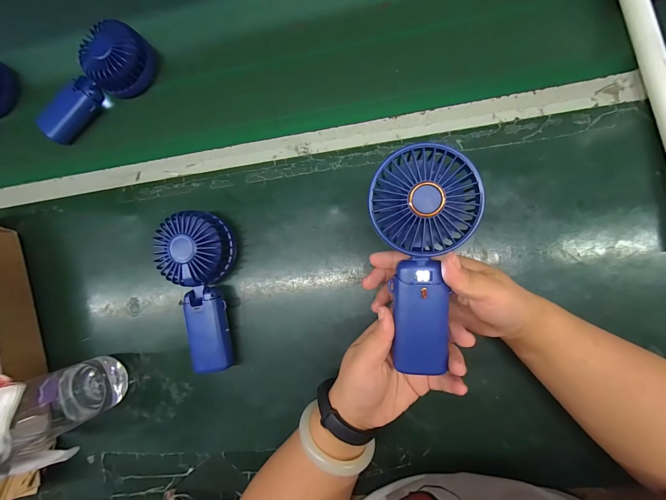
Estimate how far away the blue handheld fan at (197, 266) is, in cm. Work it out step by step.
Edge pixels: (194, 210), (194, 371)
True span: about 18.7 cm
Span in the image = 371 - 210 = 161 px
Focal length: about 290 px
Depth = focal length * true span / span in the image = 290 * 18.7 / 161 = 33.7 cm
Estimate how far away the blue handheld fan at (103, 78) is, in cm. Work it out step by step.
Edge pixels: (136, 31), (57, 143)
True span: about 19.0 cm
Span in the image = sqrt((136 - 57)^2 + (143 - 31)^2) = 137 px
Depth = focal length * true span / span in the image = 290 * 19.0 / 137 = 40.2 cm
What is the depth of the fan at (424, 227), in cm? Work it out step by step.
Edge pixels: (428, 141), (428, 376)
True span: about 19.5 cm
Span in the image = 376 - 141 = 235 px
Depth = focal length * true span / span in the image = 290 * 19.5 / 235 = 24.1 cm
